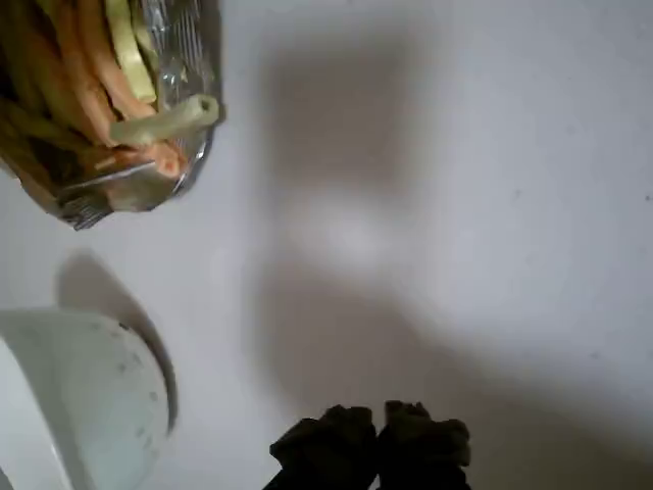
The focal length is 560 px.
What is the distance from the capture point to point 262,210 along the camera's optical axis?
172 millimetres

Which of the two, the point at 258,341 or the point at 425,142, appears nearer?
the point at 425,142

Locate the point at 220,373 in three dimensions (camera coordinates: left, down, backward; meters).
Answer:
(0.057, 0.051, -0.208)

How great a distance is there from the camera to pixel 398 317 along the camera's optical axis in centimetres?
15.3

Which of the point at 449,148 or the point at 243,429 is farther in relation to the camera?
the point at 243,429

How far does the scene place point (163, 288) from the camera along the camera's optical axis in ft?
0.713

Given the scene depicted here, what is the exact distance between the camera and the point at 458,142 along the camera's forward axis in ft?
0.424

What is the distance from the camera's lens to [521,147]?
0.396 feet

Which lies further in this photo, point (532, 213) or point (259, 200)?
point (259, 200)

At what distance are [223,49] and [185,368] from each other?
0.133m

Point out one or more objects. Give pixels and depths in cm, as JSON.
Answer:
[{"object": "bowl", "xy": [72, 399], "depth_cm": 14.7}]

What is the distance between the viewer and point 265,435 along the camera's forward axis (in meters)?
0.203

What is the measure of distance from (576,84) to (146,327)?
20.6 cm

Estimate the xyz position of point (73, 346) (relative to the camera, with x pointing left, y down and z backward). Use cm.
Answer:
(10.0, 3.6, -16.4)

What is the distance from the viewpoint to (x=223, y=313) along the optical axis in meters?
0.197

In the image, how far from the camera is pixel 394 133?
5.46 inches

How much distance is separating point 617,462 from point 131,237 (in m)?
0.206

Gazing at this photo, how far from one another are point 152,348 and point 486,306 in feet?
0.544
